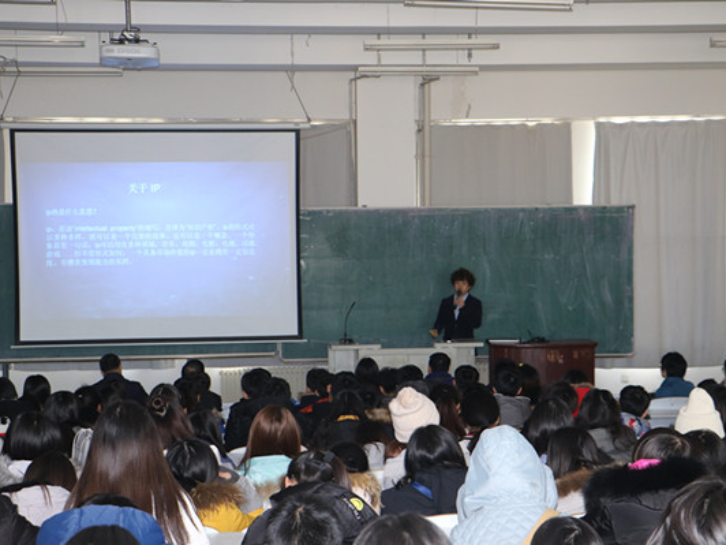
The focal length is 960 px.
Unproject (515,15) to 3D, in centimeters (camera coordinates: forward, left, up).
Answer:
(843, -134, 226)

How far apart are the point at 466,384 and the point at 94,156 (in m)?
4.24

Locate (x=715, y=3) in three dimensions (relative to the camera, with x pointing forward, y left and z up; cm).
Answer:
(855, -315, 240)

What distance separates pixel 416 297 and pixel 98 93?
11.6ft

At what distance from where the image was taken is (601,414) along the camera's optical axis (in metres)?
4.67

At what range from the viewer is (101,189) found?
337 inches

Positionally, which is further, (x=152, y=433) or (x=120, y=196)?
(x=120, y=196)

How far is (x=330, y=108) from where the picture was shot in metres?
9.31

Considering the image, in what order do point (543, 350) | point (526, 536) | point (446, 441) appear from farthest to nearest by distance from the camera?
1. point (543, 350)
2. point (446, 441)
3. point (526, 536)

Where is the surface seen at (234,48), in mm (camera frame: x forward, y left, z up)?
(8880, 1193, 2070)

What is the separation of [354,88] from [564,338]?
3122 millimetres

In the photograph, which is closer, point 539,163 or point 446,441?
point 446,441

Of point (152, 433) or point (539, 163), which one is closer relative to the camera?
point (152, 433)

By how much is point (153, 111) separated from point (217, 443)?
16.9ft

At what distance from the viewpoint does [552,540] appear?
1.81 m

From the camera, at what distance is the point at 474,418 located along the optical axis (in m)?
4.86

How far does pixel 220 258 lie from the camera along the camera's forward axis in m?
8.76

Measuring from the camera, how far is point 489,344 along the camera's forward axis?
28.4 feet

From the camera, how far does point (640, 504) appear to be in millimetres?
2575

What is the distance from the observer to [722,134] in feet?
31.2

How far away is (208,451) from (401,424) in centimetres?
143

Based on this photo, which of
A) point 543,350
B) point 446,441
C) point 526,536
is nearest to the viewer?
point 526,536

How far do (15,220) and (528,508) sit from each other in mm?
6953
